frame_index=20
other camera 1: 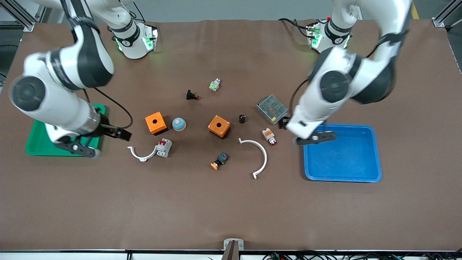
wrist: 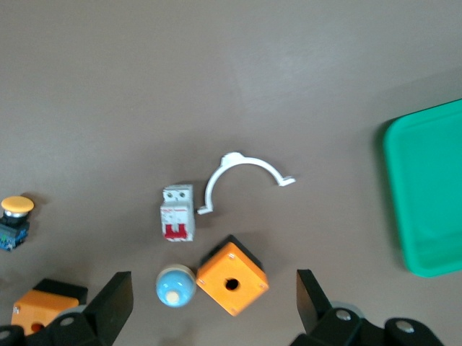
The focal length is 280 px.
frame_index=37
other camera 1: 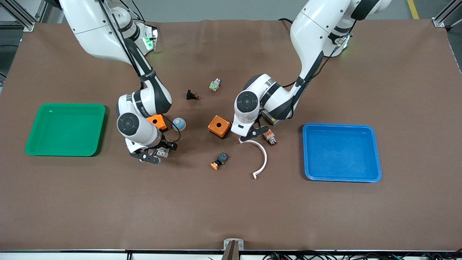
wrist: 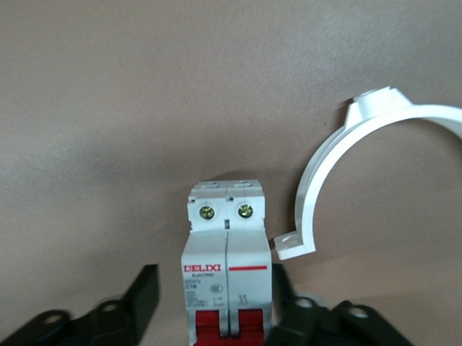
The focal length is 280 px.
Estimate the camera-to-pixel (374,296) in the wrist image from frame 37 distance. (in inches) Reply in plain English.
Measured from the camera, pixel (374,296) in the wrist image from frame 37 is 7.2 inches away.

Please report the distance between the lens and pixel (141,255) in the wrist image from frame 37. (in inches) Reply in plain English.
Seen from the camera, pixel (141,255) in the wrist image from frame 37 lies at a depth of 7.0 inches.

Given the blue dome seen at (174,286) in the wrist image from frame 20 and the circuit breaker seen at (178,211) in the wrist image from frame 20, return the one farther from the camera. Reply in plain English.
Between the circuit breaker seen at (178,211) in the wrist image from frame 20 and the blue dome seen at (174,286) in the wrist image from frame 20, the one that lies farther from the camera is the blue dome.

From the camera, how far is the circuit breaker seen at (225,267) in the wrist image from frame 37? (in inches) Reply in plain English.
The distance between the lens and the circuit breaker seen at (225,267) in the wrist image from frame 37 is 4.4 inches.

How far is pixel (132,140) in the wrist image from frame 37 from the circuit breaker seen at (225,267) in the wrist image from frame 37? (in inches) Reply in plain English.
The Euclidean distance from pixel (132,140) in the wrist image from frame 37 to the circuit breaker seen at (225,267) in the wrist image from frame 37 measures 3.7 inches.

